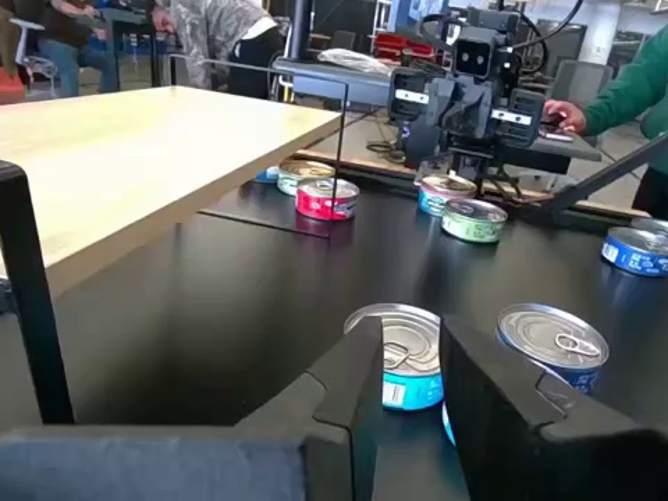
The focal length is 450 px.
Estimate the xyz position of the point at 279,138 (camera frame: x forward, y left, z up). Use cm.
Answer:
(35.3, 4.2, 8.6)

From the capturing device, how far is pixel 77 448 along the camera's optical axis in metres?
0.036

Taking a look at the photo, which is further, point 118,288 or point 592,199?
point 592,199

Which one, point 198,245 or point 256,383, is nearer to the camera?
point 256,383

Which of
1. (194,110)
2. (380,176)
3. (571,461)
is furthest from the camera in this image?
(380,176)

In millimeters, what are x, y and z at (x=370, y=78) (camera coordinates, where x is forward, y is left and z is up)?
(1054, -88, 402)

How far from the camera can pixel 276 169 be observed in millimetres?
708

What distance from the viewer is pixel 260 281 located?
1.477 feet

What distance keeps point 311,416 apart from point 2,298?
12.7 centimetres

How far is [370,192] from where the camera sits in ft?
2.383

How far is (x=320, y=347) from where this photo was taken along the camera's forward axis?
367 millimetres

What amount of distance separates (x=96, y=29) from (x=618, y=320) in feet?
13.040

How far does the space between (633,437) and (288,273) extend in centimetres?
43.9

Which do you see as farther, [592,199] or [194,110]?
[592,199]

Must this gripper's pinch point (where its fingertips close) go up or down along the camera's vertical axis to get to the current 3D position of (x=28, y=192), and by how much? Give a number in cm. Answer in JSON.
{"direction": "up", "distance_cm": 3.6}

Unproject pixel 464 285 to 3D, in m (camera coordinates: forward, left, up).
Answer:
(0.483, -0.143, -0.039)

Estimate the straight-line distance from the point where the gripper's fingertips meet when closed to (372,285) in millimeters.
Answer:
357

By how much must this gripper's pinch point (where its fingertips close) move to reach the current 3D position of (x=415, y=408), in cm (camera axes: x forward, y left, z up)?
(19.5, -3.7, -8.8)

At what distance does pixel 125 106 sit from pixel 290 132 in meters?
0.143

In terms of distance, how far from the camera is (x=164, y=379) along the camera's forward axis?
321mm

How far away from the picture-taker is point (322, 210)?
23.81 inches

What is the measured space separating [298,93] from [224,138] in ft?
2.956

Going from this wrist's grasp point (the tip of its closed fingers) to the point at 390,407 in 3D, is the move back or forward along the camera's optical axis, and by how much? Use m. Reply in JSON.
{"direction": "forward", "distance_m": 0.194}

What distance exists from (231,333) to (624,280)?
47.5cm

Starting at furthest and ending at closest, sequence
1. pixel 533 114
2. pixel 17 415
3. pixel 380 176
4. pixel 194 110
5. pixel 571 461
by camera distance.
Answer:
1. pixel 380 176
2. pixel 533 114
3. pixel 194 110
4. pixel 17 415
5. pixel 571 461

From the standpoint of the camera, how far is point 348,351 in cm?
8.3

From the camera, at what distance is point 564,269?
0.545 m
